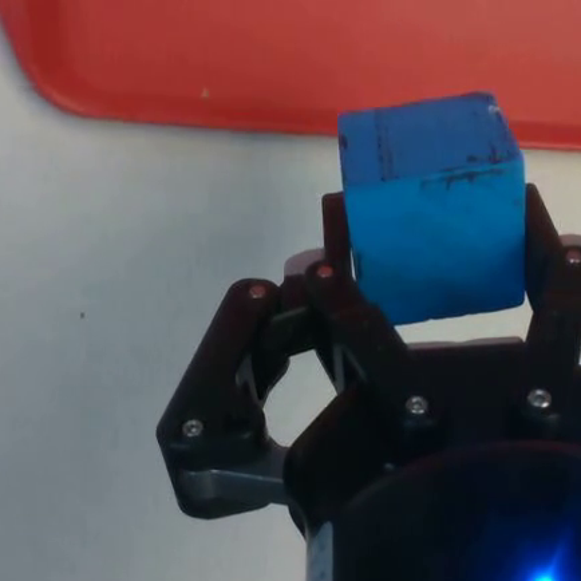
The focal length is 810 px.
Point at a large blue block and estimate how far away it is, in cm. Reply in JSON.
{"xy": [433, 204], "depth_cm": 19.3}
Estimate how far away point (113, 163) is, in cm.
36.9
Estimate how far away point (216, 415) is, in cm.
15.5
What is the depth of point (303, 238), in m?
0.395
